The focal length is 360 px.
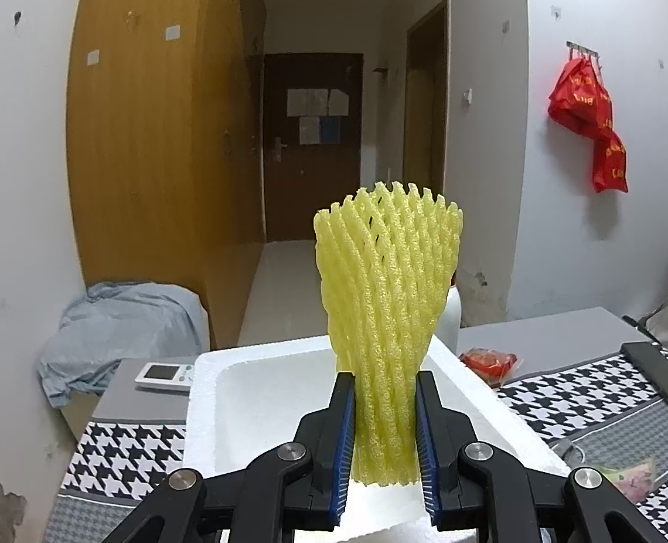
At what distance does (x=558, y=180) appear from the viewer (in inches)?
50.26

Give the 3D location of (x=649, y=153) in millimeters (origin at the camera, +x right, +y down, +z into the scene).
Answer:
(1604, -655, 1265)

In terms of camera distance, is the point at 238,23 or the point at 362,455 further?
the point at 238,23

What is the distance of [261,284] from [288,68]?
2.294 m

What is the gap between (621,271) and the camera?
1474 mm

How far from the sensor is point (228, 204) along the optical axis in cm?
195.0

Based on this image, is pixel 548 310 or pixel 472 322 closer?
pixel 548 310

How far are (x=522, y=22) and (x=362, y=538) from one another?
1.675m

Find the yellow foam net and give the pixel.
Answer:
(386,315)

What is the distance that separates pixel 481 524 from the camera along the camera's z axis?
5.6 centimetres

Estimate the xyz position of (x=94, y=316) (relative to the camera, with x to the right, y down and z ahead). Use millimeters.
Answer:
(-926, 154, 1150)

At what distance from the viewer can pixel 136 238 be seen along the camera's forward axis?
4.259ft

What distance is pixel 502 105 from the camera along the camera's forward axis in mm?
1355

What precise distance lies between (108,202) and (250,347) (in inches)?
53.02

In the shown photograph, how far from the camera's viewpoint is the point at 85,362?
92.0cm

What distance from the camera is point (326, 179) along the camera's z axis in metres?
3.821

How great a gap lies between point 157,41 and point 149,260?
866 millimetres

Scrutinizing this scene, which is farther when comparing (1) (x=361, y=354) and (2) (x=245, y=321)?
(2) (x=245, y=321)
